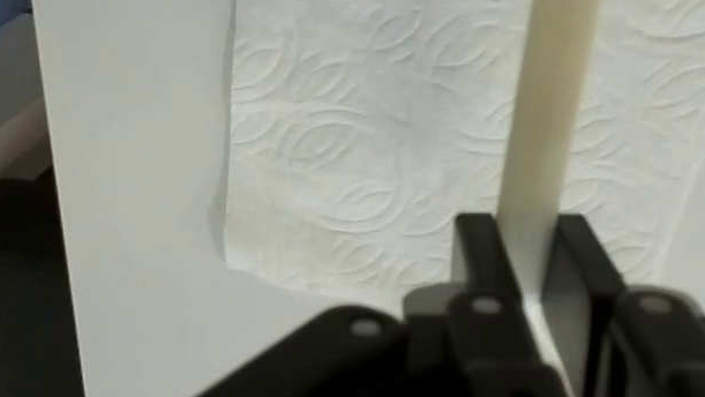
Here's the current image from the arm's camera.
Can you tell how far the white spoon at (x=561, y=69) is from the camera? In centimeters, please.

Approximately 14.9 cm.

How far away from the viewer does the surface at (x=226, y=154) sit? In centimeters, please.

Estimated at 35.1 cm.

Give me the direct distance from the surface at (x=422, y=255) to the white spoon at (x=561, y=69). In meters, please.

About 0.209 m apart.

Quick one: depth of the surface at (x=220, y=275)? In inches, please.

I'd estimate 15.3 in.

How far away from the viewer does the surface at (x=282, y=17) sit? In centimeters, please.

Around 31.0 cm.

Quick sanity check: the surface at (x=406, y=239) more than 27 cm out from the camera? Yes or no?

Yes

